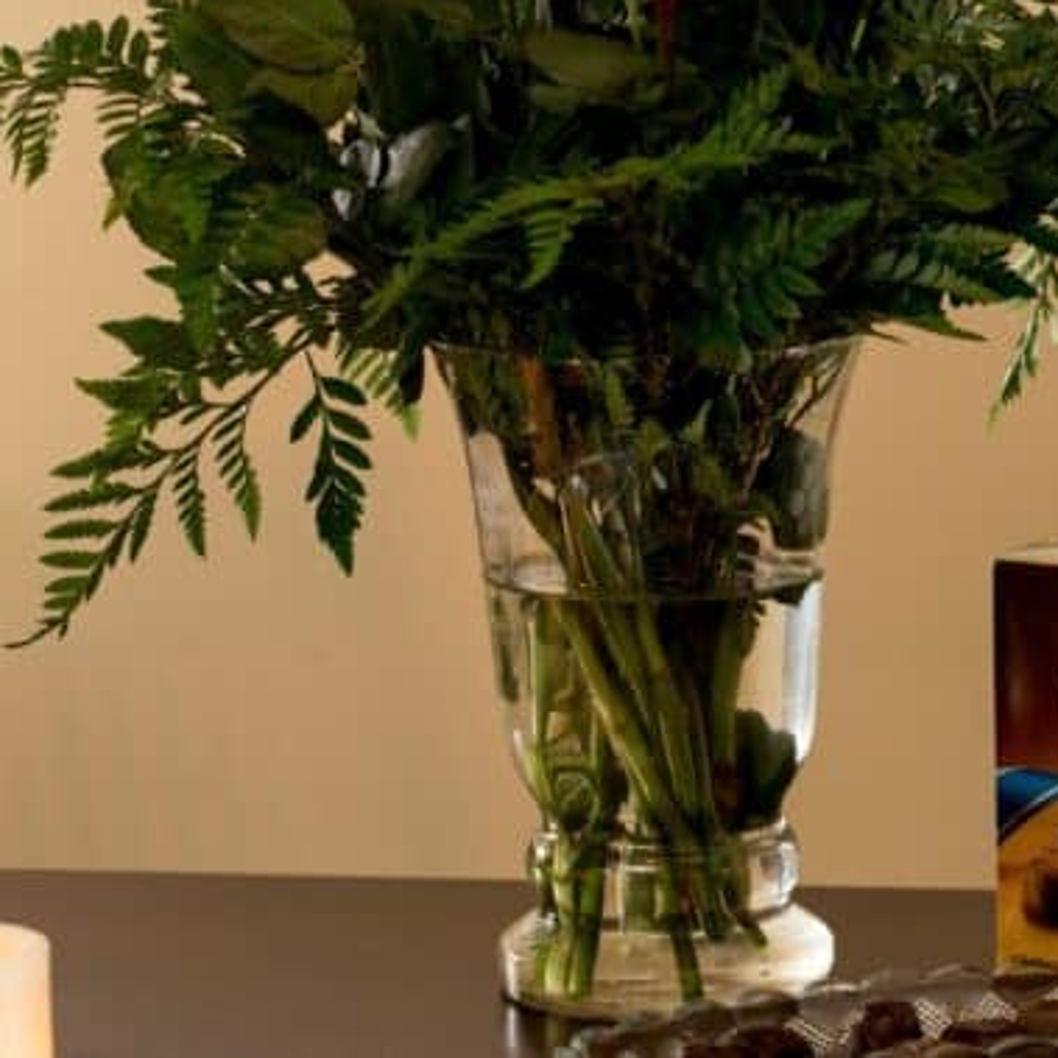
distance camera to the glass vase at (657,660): 1.7 metres
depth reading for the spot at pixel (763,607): 1.7 metres
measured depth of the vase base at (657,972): 1.7 metres
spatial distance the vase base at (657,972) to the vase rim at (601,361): 0.2 metres
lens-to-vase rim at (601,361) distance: 1.6 metres
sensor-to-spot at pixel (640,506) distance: 1.6 metres
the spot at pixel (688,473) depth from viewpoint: 1.6 metres
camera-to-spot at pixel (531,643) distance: 1.7 metres
